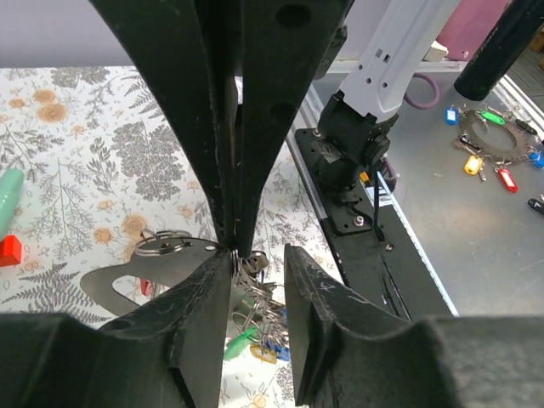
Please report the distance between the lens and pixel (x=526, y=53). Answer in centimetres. It's about 287.4 centimeters away.
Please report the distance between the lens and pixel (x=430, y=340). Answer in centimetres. It's about 3.2 centimeters away.
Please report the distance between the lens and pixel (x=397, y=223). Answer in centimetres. It's about 53.2 centimeters away.
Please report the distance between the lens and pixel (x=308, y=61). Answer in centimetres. It's about 8.6 centimeters away.
